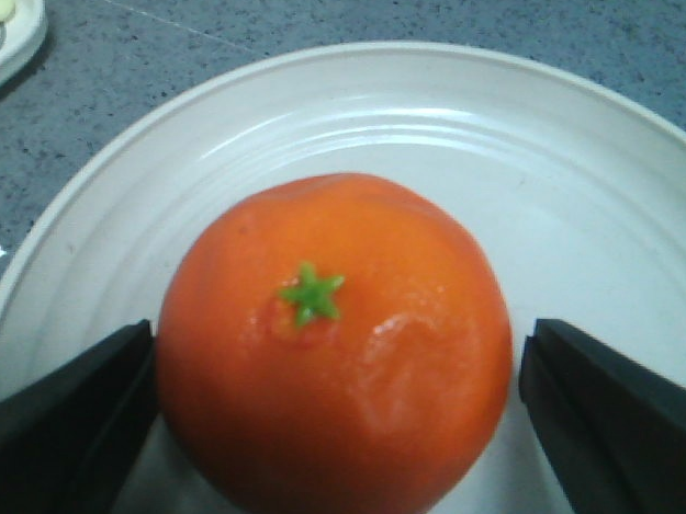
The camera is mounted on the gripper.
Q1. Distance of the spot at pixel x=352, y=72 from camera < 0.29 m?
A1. Yes.

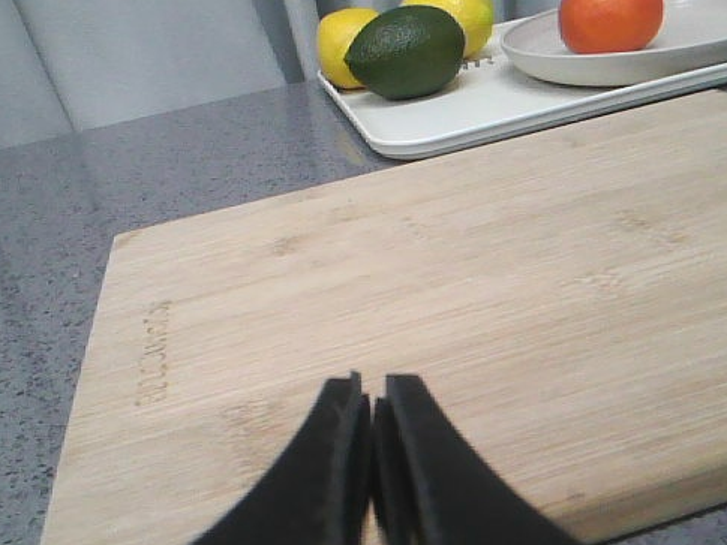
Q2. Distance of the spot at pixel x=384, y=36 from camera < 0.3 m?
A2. No.

